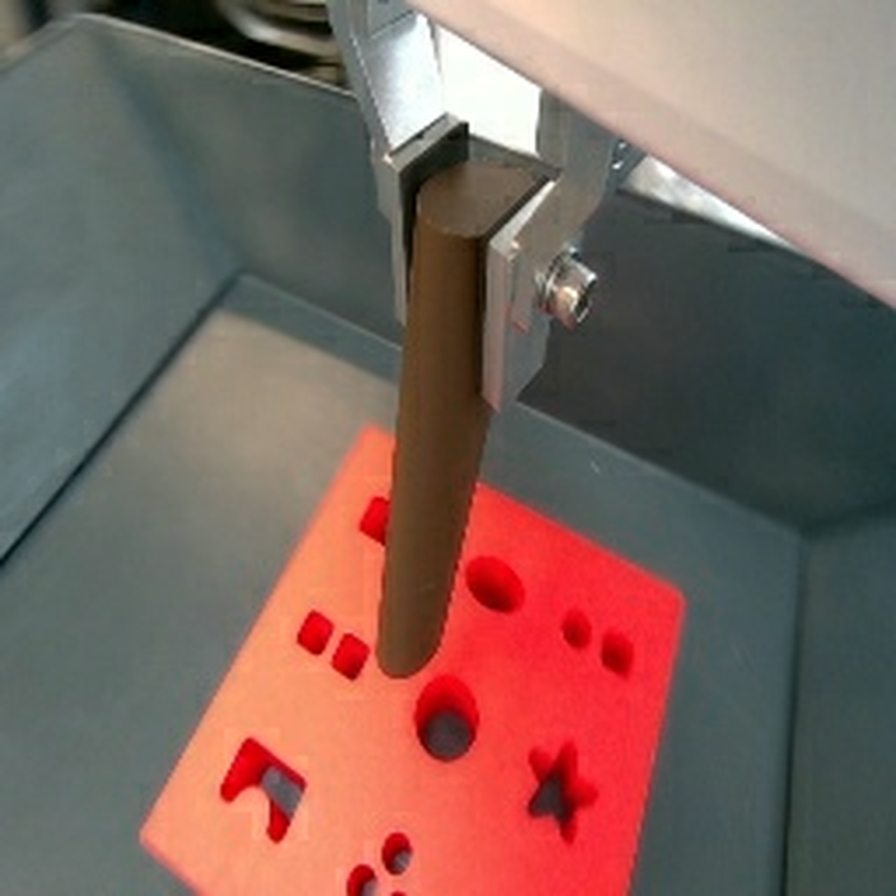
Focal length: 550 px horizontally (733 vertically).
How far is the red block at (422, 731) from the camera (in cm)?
28.6
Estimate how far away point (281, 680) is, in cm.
31.3
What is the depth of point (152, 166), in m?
0.50
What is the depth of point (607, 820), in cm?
28.1
